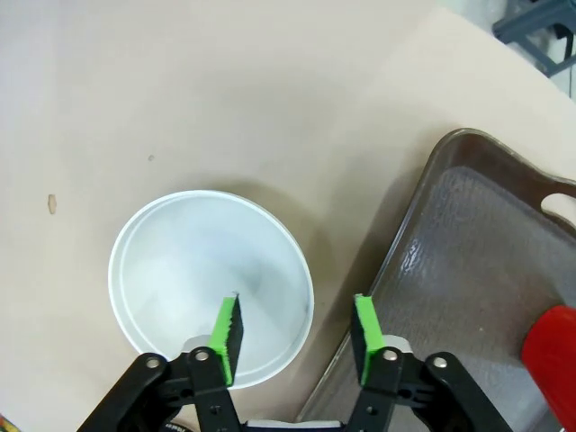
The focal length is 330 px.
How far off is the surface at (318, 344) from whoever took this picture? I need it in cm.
21.5 centimeters
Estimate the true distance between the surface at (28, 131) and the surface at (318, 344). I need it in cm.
28.2 centimeters
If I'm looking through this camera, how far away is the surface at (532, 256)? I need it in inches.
7.7 inches
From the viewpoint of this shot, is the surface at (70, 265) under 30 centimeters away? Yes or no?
yes
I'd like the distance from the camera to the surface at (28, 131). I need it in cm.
19.6 centimeters
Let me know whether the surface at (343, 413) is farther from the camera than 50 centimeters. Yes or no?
no
